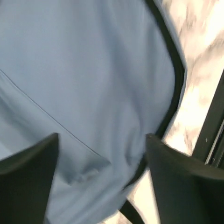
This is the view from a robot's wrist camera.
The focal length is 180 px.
1. In this picture, how far from the camera is the spot at (x=218, y=40)?
A. 27.7 cm B. 41.9 cm C. 18.3 cm
A
2. Say the depth of the spot at (x=4, y=55).
A. 40.1 cm B. 22.6 cm
B
3. How far does the blue fabric seen at (x=81, y=75) lie from the point of view of this shot?
A. 39.1 cm B. 20.8 cm
B
4. Of the two, the spot at (x=167, y=201) and the spot at (x=62, y=98), which one is farther back?
A. the spot at (x=62, y=98) B. the spot at (x=167, y=201)
A
5. Could you estimate how far the spot at (x=121, y=38) is from the camera?
A. 28.5 cm B. 17.2 cm C. 47.4 cm D. 10.3 cm
B
6. Could you estimate how far the spot at (x=132, y=128) is from the camera?
A. 20.7 cm B. 12.9 cm C. 8.0 cm
A
7. distance camera the spot at (x=80, y=57)
A. 9.4 cm B. 2.1 cm C. 20.0 cm D. 4.4 cm
C
